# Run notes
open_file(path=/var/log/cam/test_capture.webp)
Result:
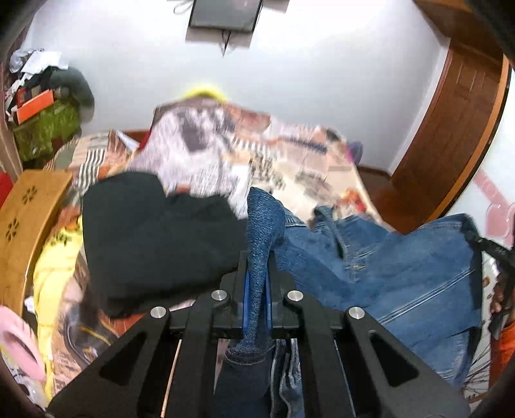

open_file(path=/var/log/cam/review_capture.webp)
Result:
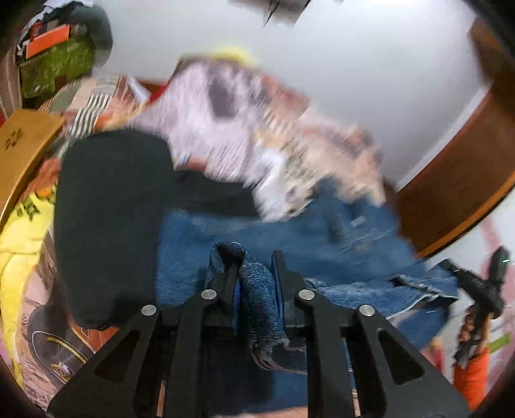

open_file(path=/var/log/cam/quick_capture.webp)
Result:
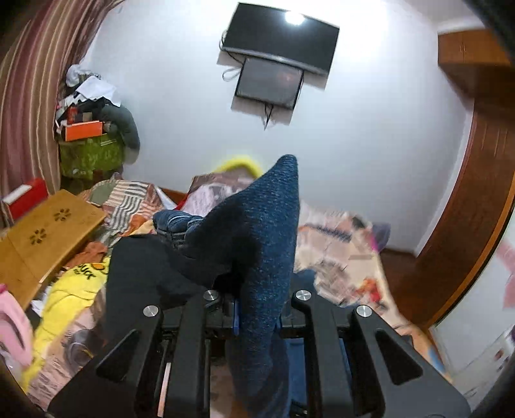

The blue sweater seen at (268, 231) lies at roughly 0.072 m from the camera.
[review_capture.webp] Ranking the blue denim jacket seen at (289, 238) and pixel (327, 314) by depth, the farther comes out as the blue denim jacket seen at (289, 238).
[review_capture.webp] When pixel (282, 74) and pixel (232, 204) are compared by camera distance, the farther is pixel (282, 74).
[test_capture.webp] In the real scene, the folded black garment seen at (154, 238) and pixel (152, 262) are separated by 0.043 m, point to point.
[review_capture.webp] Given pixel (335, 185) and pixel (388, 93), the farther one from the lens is pixel (388, 93).
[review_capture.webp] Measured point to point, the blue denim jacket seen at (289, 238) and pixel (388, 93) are 1.536 m apart.
